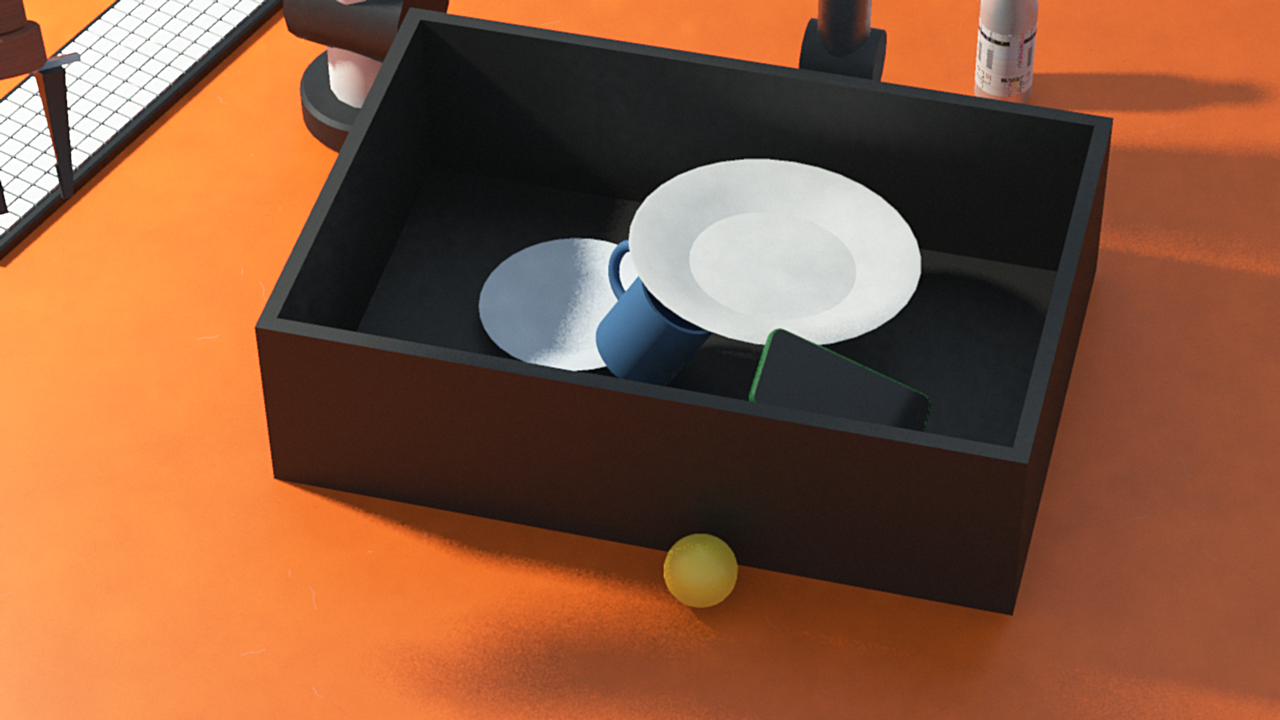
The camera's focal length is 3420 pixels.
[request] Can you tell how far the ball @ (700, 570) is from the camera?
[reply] 8.5 feet
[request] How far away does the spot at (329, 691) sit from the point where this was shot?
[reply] 8.5 feet
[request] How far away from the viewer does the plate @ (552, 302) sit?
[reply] 9.4 feet
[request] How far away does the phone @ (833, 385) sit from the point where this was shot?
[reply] 8.8 feet
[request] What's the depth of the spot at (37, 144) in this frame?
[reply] 9.9 feet
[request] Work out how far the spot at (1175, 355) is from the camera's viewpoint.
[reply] 9.3 feet
